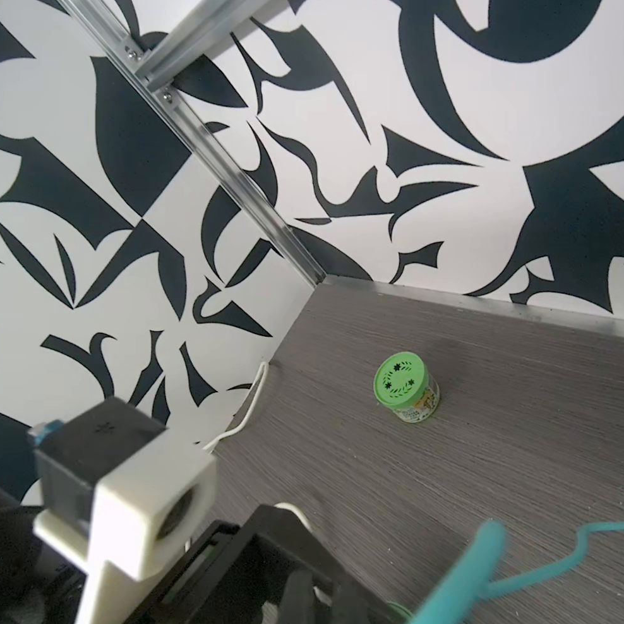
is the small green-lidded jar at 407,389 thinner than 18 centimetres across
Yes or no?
yes
